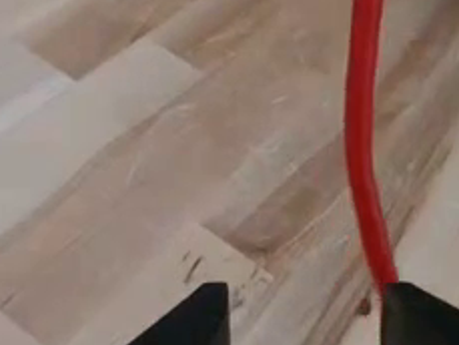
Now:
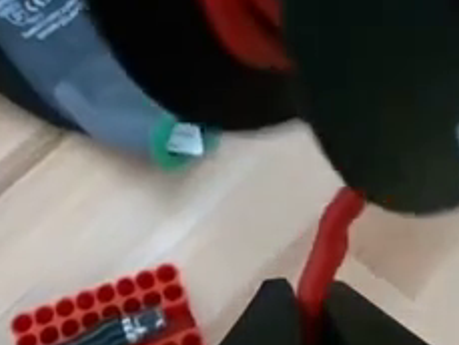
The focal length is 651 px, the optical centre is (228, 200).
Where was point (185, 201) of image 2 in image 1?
out of view
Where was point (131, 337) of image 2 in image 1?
out of view
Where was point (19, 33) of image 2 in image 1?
out of view
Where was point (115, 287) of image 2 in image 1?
out of view
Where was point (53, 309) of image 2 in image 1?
out of view
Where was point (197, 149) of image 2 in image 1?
out of view
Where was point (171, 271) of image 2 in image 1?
out of view
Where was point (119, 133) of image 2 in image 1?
out of view
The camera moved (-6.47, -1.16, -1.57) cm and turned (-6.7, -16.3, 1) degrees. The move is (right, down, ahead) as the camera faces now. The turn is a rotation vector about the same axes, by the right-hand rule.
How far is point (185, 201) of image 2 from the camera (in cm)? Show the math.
Same point in image 1: out of view, so can't triangulate
Depth ≈ 28.0 cm
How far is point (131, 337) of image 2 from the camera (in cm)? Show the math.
Same point in image 1: out of view, so can't triangulate
Depth ≈ 22.5 cm
